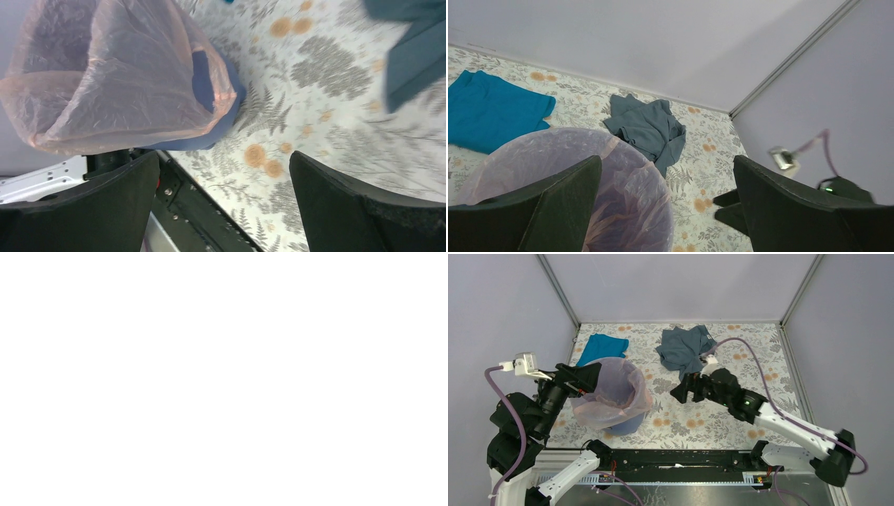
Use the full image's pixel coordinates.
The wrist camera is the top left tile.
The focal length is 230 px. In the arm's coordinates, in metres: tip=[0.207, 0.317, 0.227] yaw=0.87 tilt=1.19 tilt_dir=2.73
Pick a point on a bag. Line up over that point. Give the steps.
Bag: at (120, 79)
Where the gripper would land: (317, 169)
Offset right in the image ≈ -0.106 m
Offset up in the image ≈ 0.077 m
Image right, in the arm's axes = (cos(yaw), sin(yaw)) = (cos(0.87), sin(0.87)) = (0.645, 0.764)
Image up, in the arm's axes = (-sin(yaw), cos(yaw)) = (-0.764, 0.645)
Move = offset right * image right + offset up * image up = -0.106 * (0.645, 0.764) + 0.077 * (-0.764, 0.645) = (-0.127, -0.031) m
New position = tip + move = (0.207, 0.317) + (-0.127, -0.031) = (0.080, 0.286) m
Distance to move = sqrt((-0.127)^2 + (-0.031)^2) = 0.131 m
Lined up before the move (within 0.02 m)? 0.131 >= 0.02, so no
